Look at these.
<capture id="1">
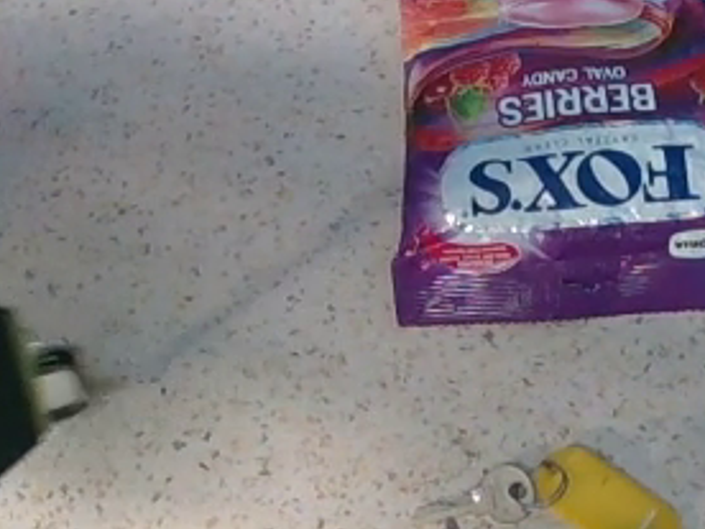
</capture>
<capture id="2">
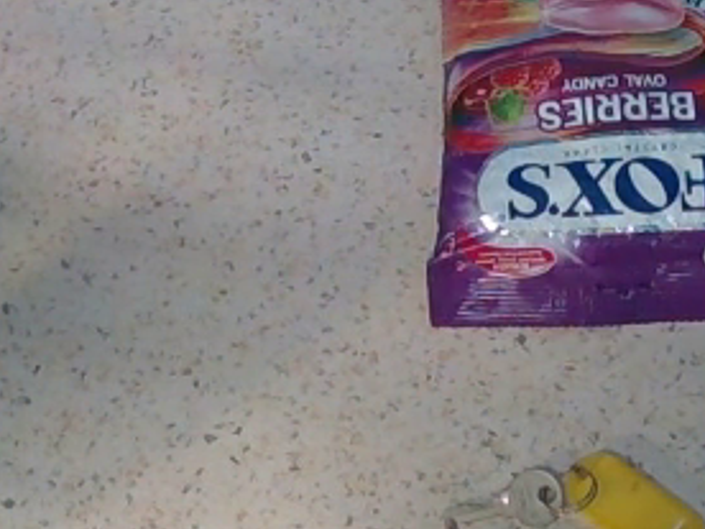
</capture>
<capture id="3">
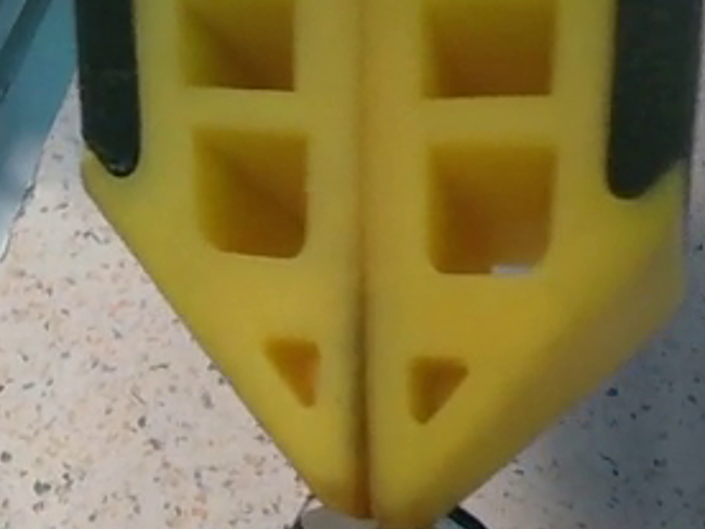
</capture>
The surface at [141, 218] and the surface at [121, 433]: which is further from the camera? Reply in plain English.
The surface at [121, 433], by depth.

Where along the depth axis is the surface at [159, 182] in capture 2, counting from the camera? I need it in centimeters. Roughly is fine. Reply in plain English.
I'd estimate 40 cm.

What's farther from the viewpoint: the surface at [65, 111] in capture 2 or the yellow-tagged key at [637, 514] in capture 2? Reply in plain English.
The surface at [65, 111] in capture 2, it's more distant.

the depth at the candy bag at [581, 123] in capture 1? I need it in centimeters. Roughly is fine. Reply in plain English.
About 33 cm from the camera.

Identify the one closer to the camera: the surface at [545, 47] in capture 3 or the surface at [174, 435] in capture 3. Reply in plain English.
The surface at [545, 47] in capture 3 is in front.

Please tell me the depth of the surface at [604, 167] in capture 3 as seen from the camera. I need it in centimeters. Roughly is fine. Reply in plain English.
Close to 7 cm.

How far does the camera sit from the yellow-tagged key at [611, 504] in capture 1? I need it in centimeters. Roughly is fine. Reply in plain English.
30 cm.

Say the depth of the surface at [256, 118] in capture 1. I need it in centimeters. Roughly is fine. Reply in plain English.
Around 40 cm.

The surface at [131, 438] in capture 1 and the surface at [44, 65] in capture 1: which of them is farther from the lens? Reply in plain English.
The surface at [44, 65] in capture 1, it's more distant.

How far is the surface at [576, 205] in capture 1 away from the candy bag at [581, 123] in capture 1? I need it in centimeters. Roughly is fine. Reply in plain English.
Just about 3 cm.

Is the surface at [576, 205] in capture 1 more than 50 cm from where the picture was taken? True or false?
False.

